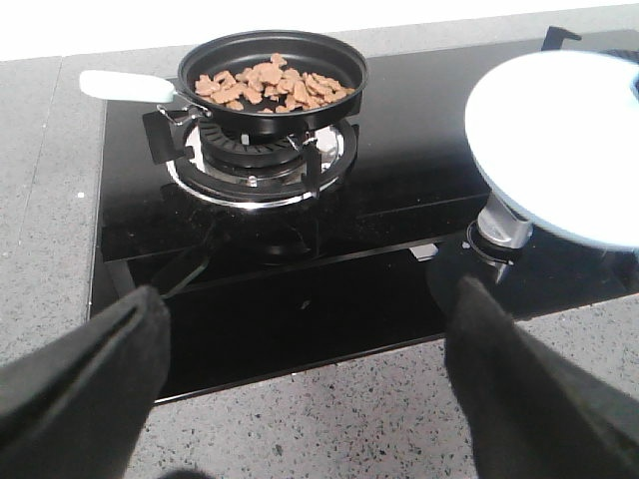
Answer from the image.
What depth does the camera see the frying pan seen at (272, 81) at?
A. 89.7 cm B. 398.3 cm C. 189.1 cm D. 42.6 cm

D

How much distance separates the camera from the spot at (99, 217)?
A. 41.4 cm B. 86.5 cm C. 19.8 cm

A

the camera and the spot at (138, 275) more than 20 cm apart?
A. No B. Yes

B

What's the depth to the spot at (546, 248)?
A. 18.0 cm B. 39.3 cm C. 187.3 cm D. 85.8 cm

B

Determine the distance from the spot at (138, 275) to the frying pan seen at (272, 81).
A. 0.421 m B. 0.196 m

B

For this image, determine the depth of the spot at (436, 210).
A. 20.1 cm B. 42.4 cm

B

